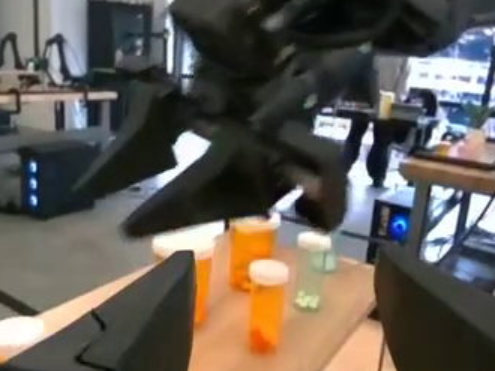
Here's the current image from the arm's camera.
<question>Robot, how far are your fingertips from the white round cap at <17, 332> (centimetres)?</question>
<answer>18.2 centimetres.</answer>
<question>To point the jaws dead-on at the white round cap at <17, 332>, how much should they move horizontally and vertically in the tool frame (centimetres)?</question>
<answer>12.0 centimetres left, then 9.2 centimetres down.</answer>
